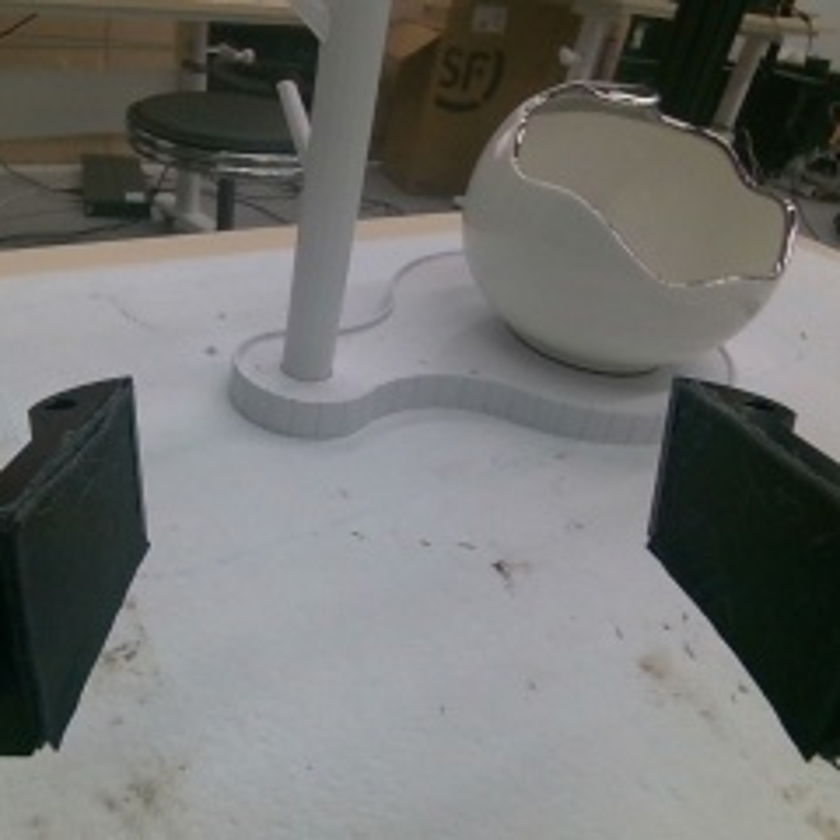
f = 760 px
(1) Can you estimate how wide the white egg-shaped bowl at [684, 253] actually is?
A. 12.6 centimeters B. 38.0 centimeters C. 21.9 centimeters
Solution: A.
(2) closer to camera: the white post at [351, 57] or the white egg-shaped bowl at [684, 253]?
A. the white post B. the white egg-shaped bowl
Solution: A.
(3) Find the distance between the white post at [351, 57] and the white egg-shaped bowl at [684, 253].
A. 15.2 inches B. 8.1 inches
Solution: B.
